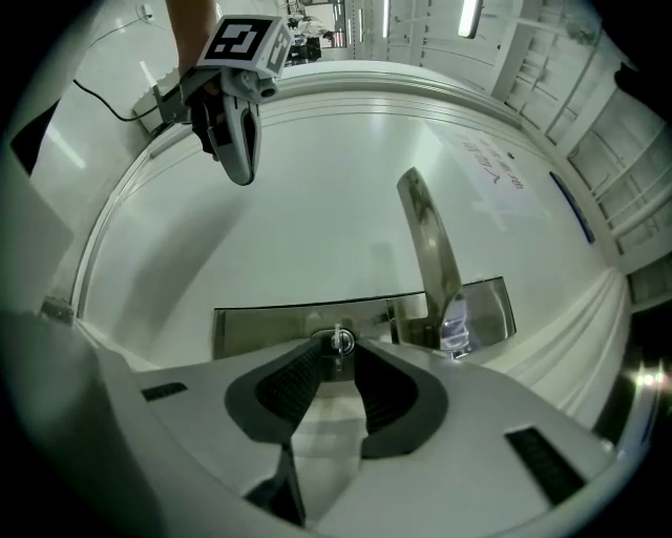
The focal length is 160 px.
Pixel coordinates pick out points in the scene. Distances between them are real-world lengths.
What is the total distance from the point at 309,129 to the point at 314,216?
0.825 ft

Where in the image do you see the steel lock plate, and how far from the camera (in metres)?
[263,326], 0.139 metres

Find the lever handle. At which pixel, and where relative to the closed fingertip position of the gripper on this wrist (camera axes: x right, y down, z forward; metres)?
(431, 252), offset (0.067, -0.061, -0.011)

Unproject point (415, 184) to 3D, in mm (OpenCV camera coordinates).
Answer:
(60, -63, 109)

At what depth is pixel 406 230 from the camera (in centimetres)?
17.8

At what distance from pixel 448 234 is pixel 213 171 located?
434 mm

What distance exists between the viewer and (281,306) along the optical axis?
15.3 centimetres

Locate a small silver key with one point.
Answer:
[337, 342]

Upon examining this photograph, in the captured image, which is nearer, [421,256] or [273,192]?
[421,256]

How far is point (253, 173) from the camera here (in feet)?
0.567

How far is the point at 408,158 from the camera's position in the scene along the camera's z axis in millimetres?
229

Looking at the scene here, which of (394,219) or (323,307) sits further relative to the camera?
(394,219)

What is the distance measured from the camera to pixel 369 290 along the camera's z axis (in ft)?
0.506

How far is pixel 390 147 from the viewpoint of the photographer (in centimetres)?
24.1

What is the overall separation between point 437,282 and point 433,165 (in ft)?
0.809

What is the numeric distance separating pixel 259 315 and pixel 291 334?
38mm

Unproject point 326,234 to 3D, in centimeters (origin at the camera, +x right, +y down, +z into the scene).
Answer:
(-1.4, -3.5, 18.0)

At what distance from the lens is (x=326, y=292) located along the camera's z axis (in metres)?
0.156

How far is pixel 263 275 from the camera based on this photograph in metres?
0.165

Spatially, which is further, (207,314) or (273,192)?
(273,192)
